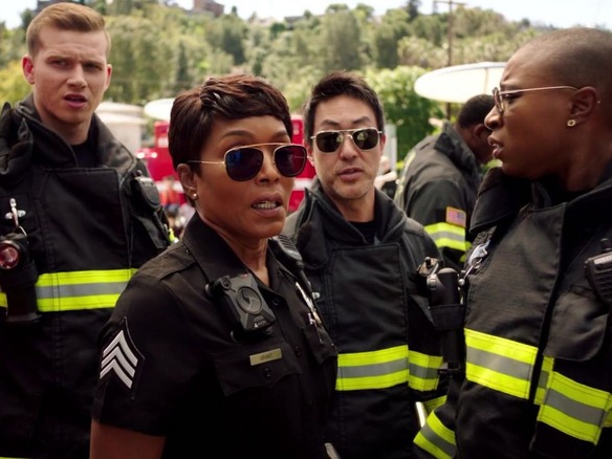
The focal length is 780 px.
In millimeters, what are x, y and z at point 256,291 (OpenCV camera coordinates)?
(-125, 157, 1953)

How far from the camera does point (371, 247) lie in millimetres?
3207

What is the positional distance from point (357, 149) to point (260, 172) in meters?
1.35

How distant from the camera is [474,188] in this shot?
478cm

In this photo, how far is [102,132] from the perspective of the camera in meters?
3.24

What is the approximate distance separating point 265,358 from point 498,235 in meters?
1.00

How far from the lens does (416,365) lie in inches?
124

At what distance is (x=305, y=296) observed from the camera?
231 cm

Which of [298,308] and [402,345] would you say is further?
[402,345]

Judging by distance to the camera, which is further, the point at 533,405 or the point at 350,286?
the point at 350,286

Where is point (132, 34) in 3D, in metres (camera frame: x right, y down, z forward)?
(-15.99, -18.01, 71.44)

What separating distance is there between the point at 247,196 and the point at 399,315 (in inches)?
51.6

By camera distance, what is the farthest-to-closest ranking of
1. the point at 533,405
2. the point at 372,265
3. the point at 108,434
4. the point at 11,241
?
the point at 372,265 > the point at 11,241 > the point at 533,405 > the point at 108,434

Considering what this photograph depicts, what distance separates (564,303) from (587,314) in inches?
3.2

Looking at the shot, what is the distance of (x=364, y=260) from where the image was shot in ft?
10.5

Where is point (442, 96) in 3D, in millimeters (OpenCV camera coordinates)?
(1413, -1370, 8077)

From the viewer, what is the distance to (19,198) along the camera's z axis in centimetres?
285

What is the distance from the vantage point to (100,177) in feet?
9.88

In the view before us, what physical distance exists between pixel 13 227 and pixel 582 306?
1945 millimetres

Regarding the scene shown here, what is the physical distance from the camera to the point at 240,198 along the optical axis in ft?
6.70

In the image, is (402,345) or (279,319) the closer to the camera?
(279,319)

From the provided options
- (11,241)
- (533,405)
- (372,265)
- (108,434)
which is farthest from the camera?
(372,265)

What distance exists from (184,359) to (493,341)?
3.02ft
